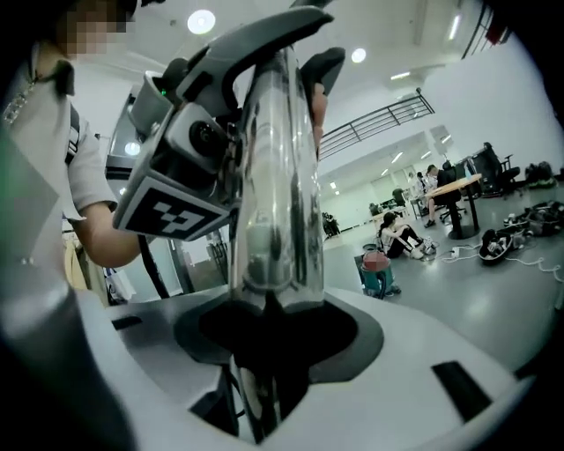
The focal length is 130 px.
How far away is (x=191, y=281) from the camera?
5.679ft

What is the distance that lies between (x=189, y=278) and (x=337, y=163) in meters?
4.839

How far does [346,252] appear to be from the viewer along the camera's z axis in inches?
130.87

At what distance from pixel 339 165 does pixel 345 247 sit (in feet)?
8.705

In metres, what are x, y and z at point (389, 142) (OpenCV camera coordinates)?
(3.455, -2.434, 3.055)

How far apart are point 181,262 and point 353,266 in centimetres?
291.0

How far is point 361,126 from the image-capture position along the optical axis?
3.512m

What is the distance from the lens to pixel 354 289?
150.2 cm

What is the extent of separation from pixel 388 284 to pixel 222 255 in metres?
2.564

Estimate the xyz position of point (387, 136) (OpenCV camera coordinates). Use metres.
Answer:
(3.416, -2.658, 3.066)

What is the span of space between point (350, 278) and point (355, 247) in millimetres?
1988

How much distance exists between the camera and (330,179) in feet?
16.145

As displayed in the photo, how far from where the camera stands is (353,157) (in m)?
3.680

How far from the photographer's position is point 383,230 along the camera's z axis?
183.6 centimetres

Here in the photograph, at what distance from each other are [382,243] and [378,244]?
7.8 cm

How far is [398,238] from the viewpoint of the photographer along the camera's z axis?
1.590m

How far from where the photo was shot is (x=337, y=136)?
13.025ft

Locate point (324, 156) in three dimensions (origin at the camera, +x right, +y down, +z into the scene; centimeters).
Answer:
(161.6, -224.7, 425.3)
